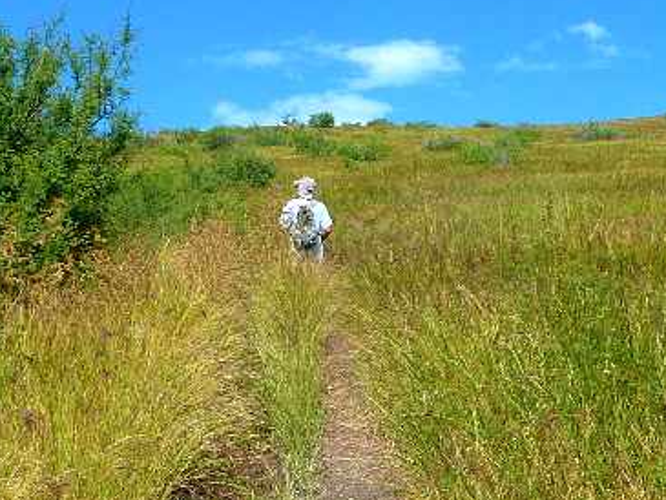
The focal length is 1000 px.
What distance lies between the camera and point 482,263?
9.05 m

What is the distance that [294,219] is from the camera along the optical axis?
1076 centimetres

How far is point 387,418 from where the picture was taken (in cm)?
519

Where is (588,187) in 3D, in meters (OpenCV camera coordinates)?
(5.50, -1.36, 21.54)

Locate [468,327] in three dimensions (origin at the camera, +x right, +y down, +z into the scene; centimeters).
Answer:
(81, 46, 597)

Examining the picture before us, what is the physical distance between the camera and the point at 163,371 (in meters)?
4.94

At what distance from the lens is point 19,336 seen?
16.8 feet

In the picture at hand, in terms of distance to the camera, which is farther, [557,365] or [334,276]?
[334,276]

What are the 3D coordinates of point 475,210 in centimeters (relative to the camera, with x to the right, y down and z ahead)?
(205, -57, 1441)

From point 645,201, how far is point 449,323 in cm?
1158

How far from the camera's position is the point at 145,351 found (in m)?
5.24

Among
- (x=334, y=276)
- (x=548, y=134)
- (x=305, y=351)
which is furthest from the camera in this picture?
(x=548, y=134)

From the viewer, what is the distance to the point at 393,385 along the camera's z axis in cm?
568

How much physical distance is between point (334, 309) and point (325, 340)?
2.21 feet

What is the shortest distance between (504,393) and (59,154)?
609 cm

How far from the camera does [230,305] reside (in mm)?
8452

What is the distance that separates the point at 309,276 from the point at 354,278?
0.51 metres

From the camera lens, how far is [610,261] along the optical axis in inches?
329

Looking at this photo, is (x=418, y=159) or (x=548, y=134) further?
(x=548, y=134)

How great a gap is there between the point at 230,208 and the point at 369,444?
39.8 ft

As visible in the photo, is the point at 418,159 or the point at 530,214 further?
the point at 418,159

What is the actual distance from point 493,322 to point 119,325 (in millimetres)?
2113

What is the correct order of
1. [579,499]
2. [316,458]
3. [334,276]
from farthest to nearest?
[334,276] > [316,458] > [579,499]
